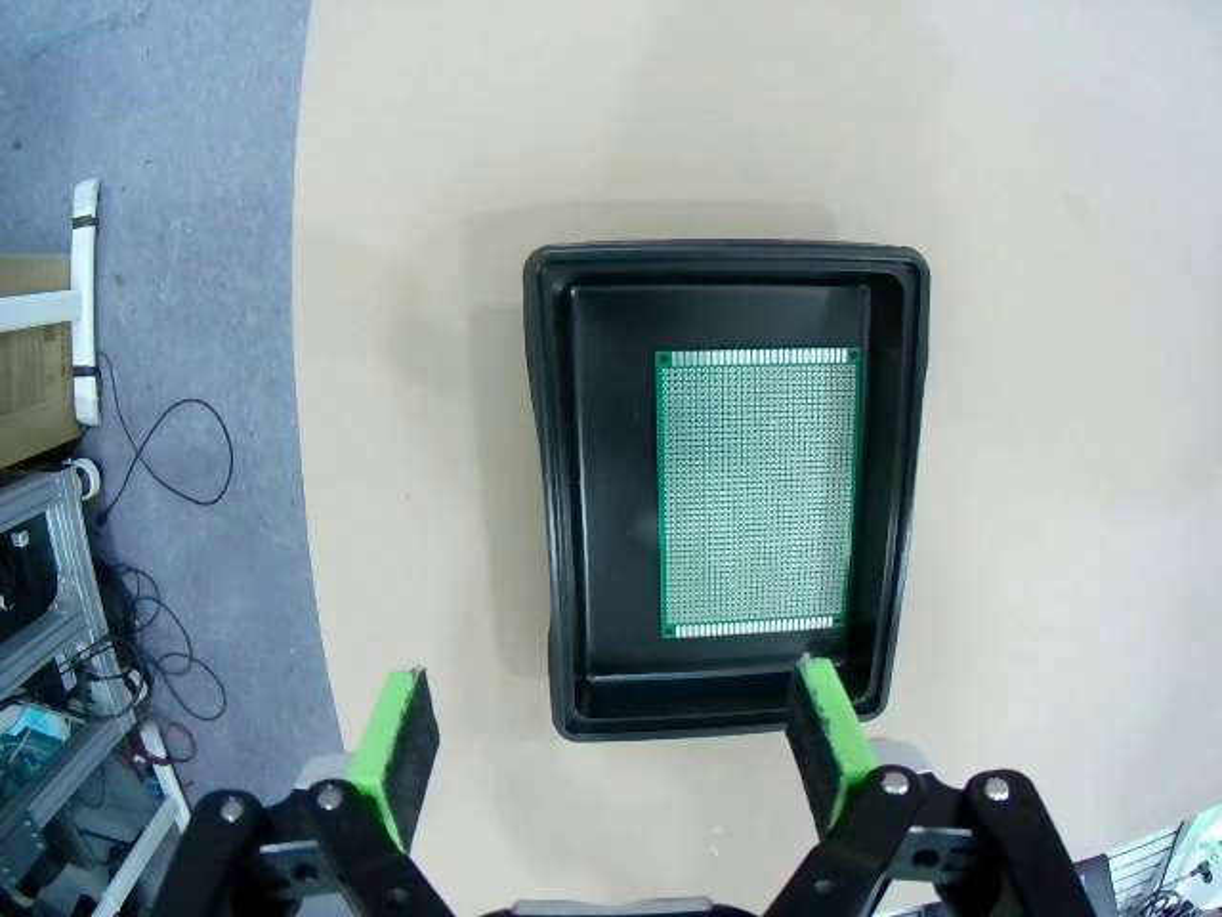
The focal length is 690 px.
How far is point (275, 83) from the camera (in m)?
0.963
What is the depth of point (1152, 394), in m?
0.259
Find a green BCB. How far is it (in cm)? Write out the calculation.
Location: (758, 490)
Edges: (659, 494), (854, 491)
Size in pixels = sqrt((854 - 659)**2 + (494 - 491)**2) = 195 px
Real size ~ 7.9 cm
Depth = focal length * real size / size in pixels = 690 * 7.9 / 195 = 28.0 cm
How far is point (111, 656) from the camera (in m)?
1.135
